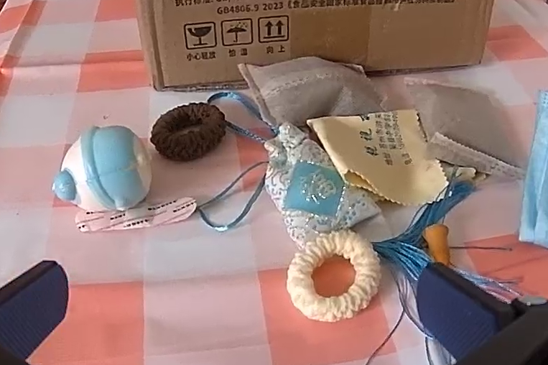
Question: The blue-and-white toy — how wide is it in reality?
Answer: Around 47 millimeters across.

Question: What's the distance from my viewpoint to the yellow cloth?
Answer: Approximately 314 millimeters.

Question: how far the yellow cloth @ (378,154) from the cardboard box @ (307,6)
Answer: It's about 108 millimeters.

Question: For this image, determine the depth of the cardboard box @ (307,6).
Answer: The depth is 342 millimeters.

